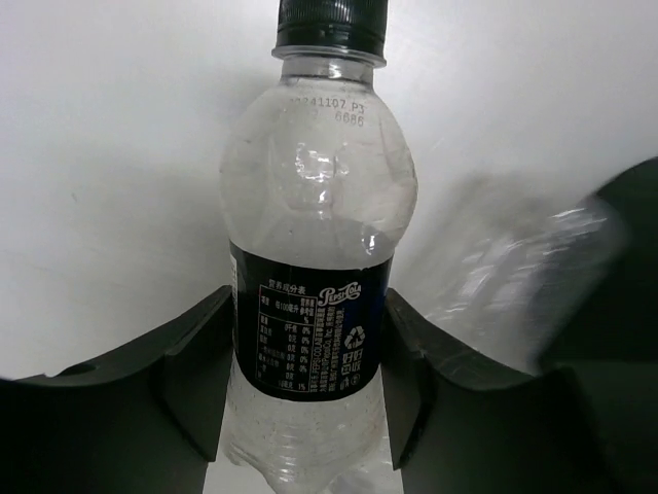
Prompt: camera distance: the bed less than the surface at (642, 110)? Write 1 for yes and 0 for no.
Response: Not found.

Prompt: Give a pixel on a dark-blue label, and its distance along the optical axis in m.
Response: (313, 334), 0.109 m

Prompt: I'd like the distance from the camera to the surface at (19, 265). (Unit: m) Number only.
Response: 0.199

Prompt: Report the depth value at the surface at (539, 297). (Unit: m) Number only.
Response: 0.238

